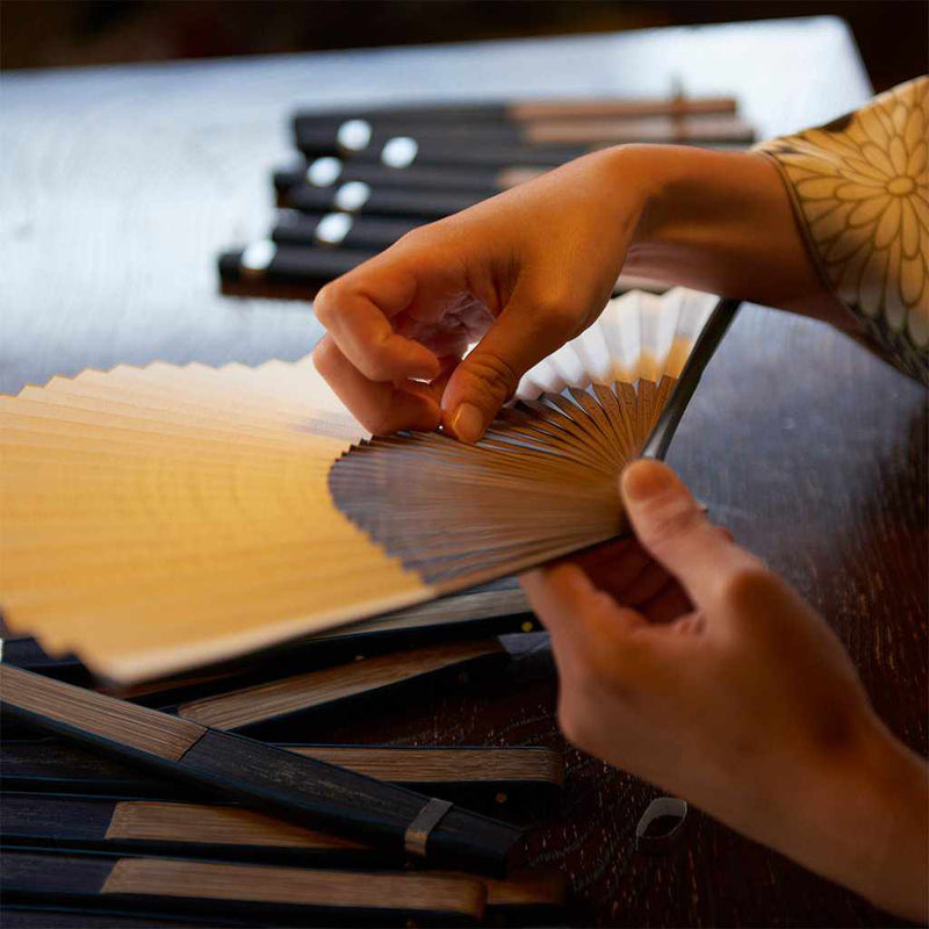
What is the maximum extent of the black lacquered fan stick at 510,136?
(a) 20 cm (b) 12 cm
(a)
